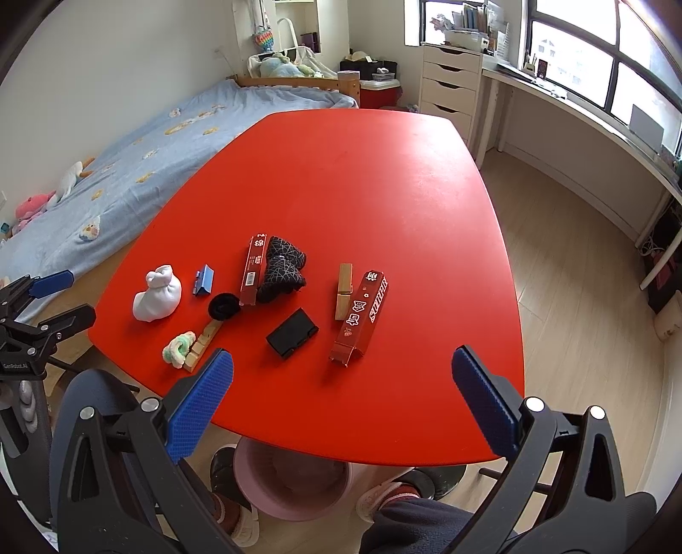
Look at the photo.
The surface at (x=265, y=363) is 0.0 centimeters above the tabletop.
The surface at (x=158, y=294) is 2.8 centimeters above the tabletop.
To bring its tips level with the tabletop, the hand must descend 8.1 centimeters.
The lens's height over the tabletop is 20.5 centimeters.
